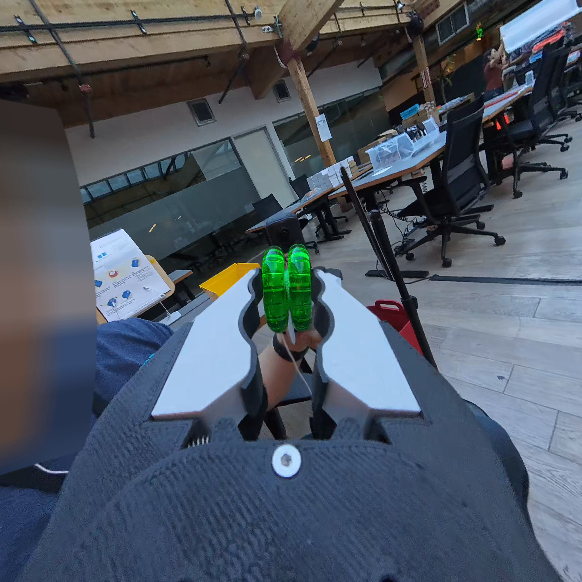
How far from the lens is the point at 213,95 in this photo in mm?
4807

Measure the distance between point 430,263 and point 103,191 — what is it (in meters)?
4.819

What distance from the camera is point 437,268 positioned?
194.1 cm

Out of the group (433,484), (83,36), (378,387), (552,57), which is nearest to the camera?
(433,484)

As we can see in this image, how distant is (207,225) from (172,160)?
1.272 m

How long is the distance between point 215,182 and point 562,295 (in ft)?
17.242

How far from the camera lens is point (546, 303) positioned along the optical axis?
123.5cm

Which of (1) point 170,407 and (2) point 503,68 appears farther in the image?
(2) point 503,68

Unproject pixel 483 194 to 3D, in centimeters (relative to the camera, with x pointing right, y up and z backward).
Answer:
(145.9, 73.4, -185.2)

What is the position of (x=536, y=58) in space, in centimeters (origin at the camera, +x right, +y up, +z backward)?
(433.2, 411.8, -431.6)

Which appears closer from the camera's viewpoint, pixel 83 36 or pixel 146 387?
pixel 146 387

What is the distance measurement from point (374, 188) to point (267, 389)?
1.700m

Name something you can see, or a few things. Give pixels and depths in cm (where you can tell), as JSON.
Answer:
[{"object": "string", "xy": [303, 378]}, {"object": "green see-through yoyo", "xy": [286, 288]}, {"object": "yellow bin", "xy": [226, 277], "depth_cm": 122.4}, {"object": "black stand pole", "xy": [393, 267]}, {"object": "red container", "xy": [393, 315], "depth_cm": 133.6}]

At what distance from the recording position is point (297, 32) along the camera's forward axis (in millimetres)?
3972

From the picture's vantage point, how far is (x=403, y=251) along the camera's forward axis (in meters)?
2.396

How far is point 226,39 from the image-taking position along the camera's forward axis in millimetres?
3618

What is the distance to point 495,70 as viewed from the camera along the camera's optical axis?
443.4 cm

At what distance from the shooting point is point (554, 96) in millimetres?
2760
